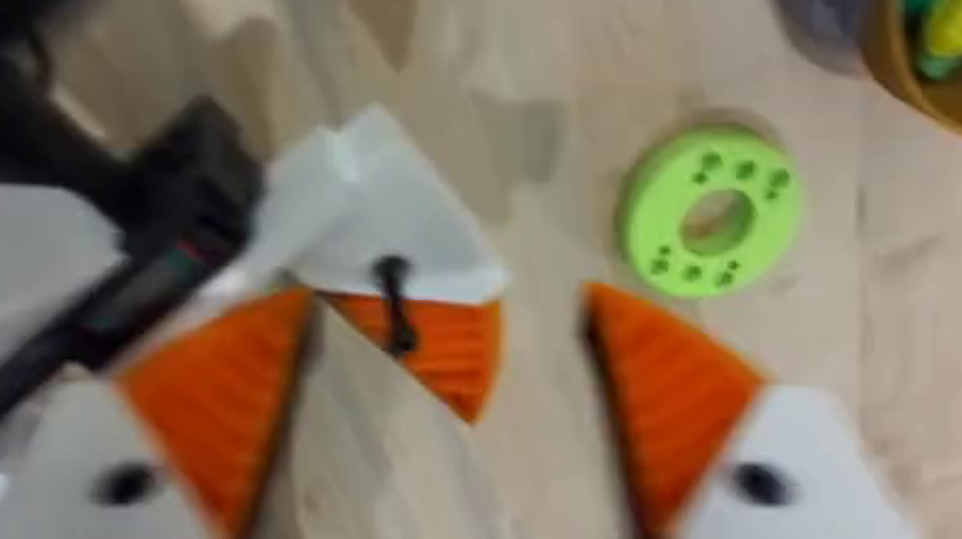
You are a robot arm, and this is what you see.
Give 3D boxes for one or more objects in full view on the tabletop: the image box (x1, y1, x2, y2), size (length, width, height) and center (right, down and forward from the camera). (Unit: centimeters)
green ring: [617, 129, 803, 298], [8.6, 8.2, 2.0], [10.7, -2.9, 38.4] cm

